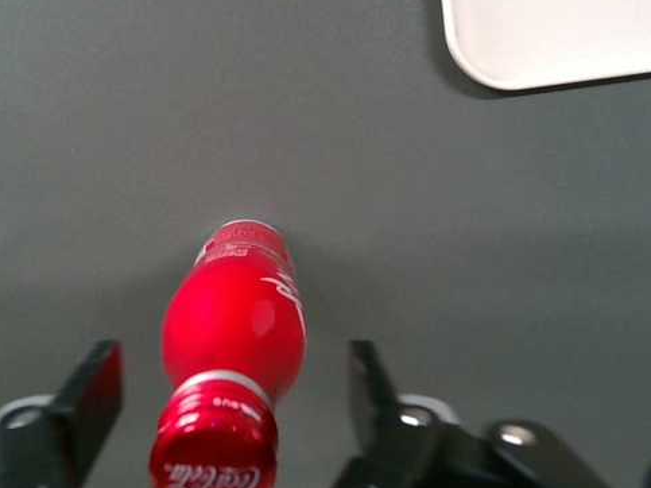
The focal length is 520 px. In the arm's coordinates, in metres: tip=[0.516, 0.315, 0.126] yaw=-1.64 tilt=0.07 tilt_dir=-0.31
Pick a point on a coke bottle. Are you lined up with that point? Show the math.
Coke bottle: at (232, 355)
Going straight down, the gripper lands at: (228, 359)
Offset right in the image ≈ 0.002 m
Offset up in the image ≈ 0.006 m
Image right, in the arm's axes = (cos(yaw), sin(yaw)) = (cos(-1.64), sin(-1.64)) = (-0.069, -0.998)
Image up, in the arm's axes = (-sin(yaw), cos(yaw)) = (0.998, -0.069)
Move = offset right × image right + offset up × image up = 0.002 × (-0.069, -0.998) + 0.006 × (0.998, -0.069) = (0.006, -0.002) m
Goal = tip + move = (0.516, 0.315) + (0.006, -0.002) = (0.522, 0.313) m
Distance to move = √(0.006² + (-0.002)²) = 0.006 m
Lined up (within 0.02 m)? 0.006 < 0.02, so yes
